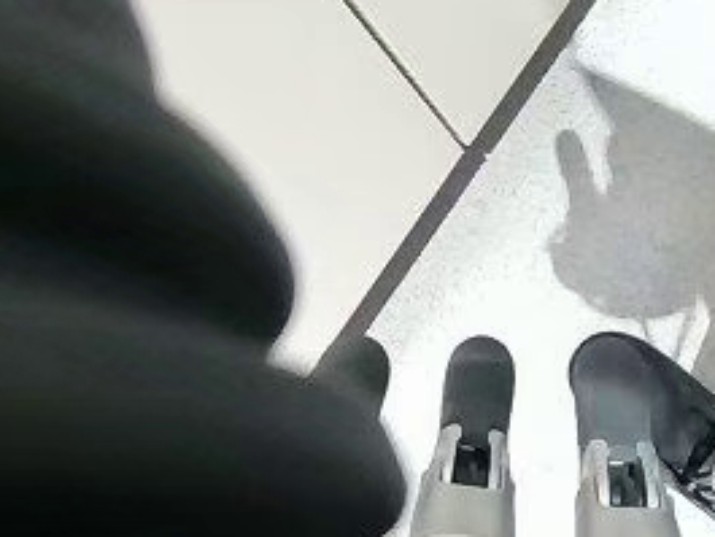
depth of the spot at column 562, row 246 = 47.3cm.
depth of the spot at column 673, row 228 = 45.8cm.
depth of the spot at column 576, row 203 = 47.5cm.
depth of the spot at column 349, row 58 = 33.1cm.
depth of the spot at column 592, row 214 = 47.1cm.
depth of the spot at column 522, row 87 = 48.7cm.
